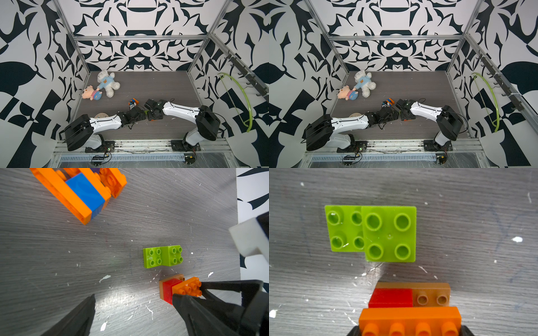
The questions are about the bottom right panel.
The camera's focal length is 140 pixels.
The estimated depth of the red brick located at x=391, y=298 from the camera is 10.0 centimetres.
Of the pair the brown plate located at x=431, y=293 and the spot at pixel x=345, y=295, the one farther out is the spot at pixel x=345, y=295.
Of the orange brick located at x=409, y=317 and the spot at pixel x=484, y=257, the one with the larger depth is the spot at pixel x=484, y=257.
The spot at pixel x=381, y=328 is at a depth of 8.3 centimetres.
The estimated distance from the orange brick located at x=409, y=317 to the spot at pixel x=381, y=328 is 1.7 centimetres.
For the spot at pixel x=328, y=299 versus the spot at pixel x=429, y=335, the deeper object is the spot at pixel x=328, y=299.
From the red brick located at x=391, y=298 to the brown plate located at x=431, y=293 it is 3.2 centimetres.
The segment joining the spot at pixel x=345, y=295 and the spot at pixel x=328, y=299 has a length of 1.7 centimetres.
